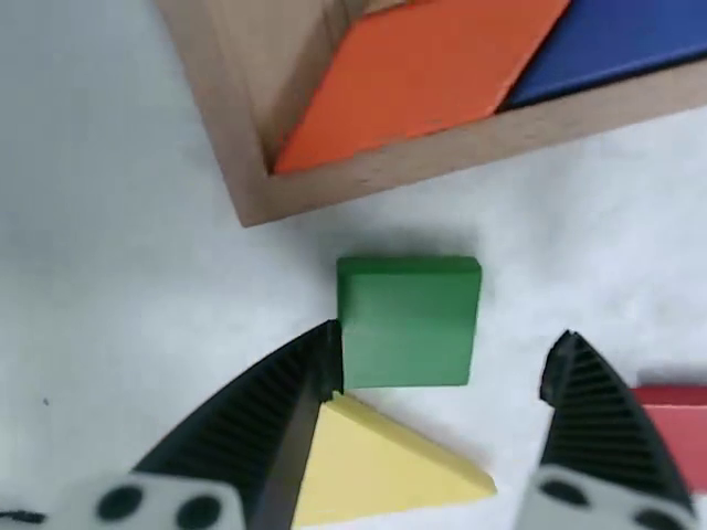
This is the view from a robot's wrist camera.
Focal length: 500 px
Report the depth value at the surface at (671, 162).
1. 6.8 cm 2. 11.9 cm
2. 11.9 cm
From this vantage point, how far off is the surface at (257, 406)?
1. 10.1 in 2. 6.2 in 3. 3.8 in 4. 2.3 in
3. 3.8 in
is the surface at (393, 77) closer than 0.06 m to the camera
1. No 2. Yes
1. No
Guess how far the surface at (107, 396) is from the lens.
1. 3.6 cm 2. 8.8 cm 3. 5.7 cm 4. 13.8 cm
4. 13.8 cm
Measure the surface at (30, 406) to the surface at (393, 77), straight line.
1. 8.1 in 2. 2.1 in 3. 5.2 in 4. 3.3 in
3. 5.2 in
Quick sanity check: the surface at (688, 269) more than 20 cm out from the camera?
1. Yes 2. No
2. No
